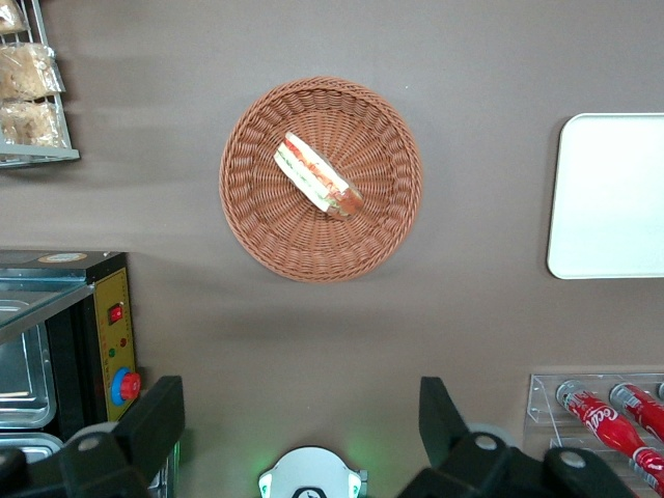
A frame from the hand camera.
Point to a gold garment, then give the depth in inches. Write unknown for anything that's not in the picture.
unknown
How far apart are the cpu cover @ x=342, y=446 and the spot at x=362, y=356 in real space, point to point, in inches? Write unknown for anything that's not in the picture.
unknown
